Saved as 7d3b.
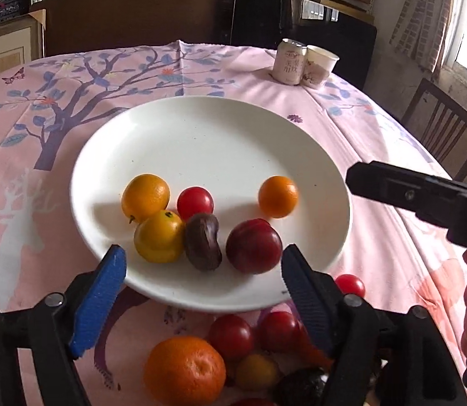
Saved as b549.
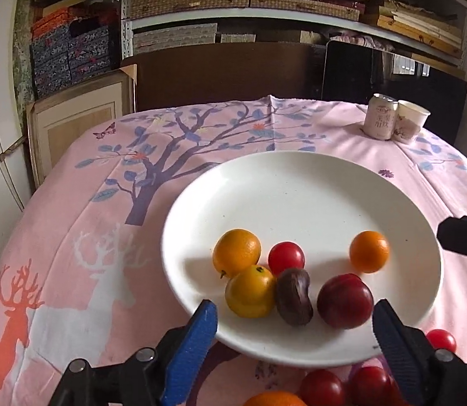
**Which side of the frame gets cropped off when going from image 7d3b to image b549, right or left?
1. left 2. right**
2

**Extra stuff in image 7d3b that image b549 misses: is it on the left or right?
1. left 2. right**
2

